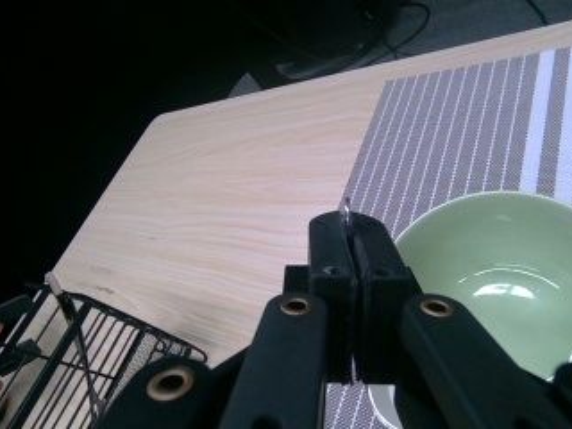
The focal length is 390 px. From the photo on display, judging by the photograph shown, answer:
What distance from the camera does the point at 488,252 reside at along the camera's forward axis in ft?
0.758

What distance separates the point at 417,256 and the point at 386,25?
175.4cm

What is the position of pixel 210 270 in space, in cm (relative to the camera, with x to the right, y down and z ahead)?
(-8.1, 6.1, 42.2)

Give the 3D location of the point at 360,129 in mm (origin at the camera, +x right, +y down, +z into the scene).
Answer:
(80, -91, 413)

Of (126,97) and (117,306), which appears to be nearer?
(117,306)

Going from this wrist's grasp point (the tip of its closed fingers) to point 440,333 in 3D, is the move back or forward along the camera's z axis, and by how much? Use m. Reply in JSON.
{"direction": "back", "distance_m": 0.049}

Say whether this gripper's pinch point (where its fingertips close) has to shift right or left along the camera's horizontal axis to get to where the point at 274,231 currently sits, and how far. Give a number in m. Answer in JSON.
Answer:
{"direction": "left", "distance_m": 0.025}

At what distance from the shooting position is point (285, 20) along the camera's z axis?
160.8 cm

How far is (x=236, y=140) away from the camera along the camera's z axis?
54.5cm

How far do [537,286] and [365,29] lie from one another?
5.435ft

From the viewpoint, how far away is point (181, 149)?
0.623m

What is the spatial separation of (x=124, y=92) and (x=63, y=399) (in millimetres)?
1121

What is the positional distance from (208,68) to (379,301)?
1.659 meters

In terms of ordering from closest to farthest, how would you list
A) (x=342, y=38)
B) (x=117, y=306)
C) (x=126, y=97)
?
(x=117, y=306) < (x=126, y=97) < (x=342, y=38)

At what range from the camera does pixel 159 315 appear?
1.403ft

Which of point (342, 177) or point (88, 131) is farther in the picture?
point (88, 131)

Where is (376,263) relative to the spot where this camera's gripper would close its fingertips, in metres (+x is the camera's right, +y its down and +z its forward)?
(0.005, 0.002, -0.031)

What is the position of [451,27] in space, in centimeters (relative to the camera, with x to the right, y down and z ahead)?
(66.7, -75.3, 153.1)

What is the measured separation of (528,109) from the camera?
0.311 m

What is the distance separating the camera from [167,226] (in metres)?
0.522

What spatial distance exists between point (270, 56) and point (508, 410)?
182.3 centimetres

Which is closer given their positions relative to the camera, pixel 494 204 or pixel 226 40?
pixel 494 204

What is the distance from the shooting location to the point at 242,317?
36.1 centimetres

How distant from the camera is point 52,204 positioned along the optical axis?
3.885 feet

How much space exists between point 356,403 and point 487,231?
0.468 ft

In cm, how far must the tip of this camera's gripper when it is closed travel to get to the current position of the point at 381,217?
23.2

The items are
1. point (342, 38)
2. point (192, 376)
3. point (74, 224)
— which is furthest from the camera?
point (342, 38)
